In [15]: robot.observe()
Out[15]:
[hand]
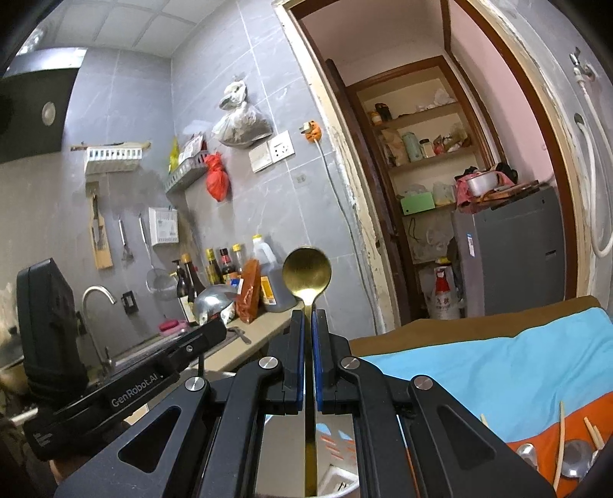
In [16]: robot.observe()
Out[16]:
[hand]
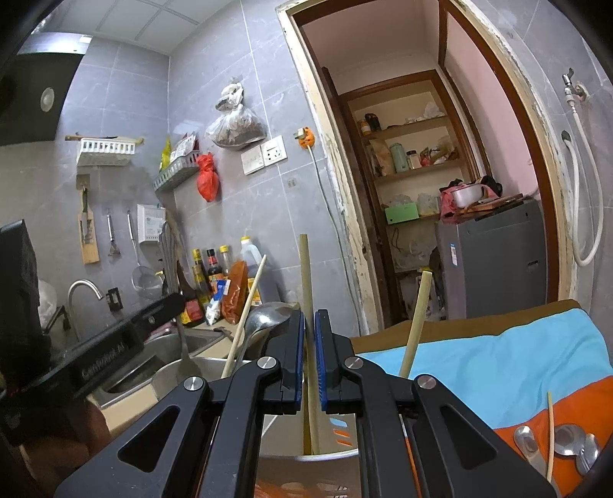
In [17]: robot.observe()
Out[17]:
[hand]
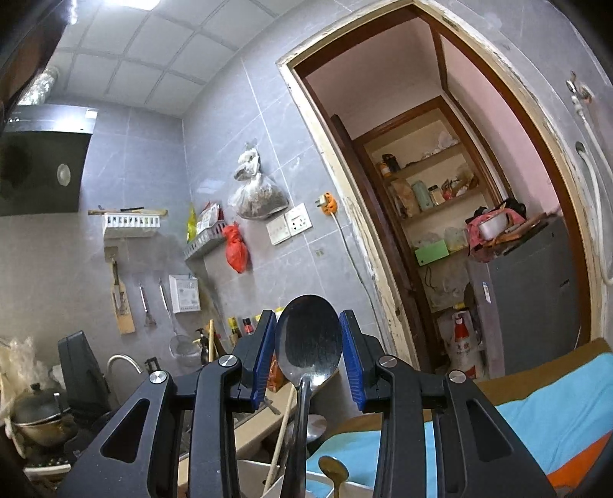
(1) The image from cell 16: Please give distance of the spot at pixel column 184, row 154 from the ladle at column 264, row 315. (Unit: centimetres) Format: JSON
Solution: {"estimate_cm": 84.7}
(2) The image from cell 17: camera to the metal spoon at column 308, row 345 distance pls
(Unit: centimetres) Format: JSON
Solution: {"estimate_cm": 10.5}
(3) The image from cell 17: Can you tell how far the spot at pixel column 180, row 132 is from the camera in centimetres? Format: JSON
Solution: {"estimate_cm": 118.9}
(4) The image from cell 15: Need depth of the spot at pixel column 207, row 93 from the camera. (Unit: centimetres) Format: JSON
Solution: {"estimate_cm": 81.0}
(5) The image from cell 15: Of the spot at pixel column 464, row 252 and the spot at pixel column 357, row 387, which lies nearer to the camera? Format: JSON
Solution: {"estimate": "spot at pixel column 357, row 387"}
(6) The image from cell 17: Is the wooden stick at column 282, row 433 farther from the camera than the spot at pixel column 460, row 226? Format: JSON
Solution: {"estimate": false}
